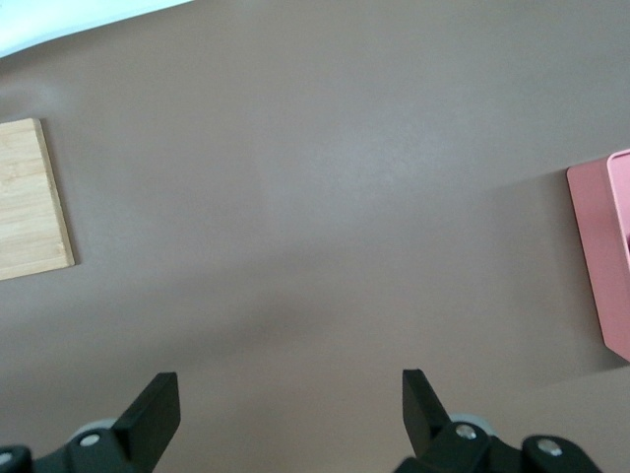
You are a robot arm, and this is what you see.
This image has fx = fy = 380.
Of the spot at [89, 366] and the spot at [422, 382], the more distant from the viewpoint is the spot at [89, 366].
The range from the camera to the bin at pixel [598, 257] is 0.565 m.
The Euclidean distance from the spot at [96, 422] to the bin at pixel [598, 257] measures 0.847 m.
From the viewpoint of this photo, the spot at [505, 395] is 0.621 m away.
